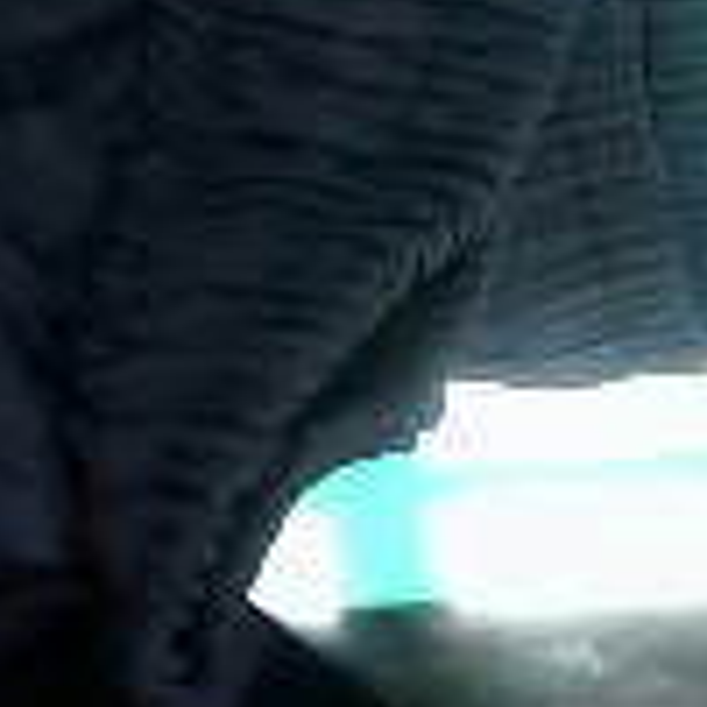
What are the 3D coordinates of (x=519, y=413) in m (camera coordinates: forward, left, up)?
(0.270, -0.027, -0.010)

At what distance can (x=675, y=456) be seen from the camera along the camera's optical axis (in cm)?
27.6

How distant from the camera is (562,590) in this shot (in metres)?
0.287

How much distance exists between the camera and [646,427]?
27.3 centimetres

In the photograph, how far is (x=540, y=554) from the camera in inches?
11.16

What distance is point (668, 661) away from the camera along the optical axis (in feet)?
0.973

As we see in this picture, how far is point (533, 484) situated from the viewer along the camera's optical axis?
0.276 m

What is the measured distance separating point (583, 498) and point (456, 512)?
21 mm

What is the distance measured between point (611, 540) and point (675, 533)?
0.011 metres

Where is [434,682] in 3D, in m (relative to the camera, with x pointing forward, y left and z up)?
(0.293, -0.015, -0.059)

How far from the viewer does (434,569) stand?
28.3 cm

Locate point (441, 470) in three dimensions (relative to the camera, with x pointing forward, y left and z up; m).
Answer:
(0.274, -0.015, -0.020)

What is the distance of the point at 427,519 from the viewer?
0.278m

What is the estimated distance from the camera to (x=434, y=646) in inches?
11.42
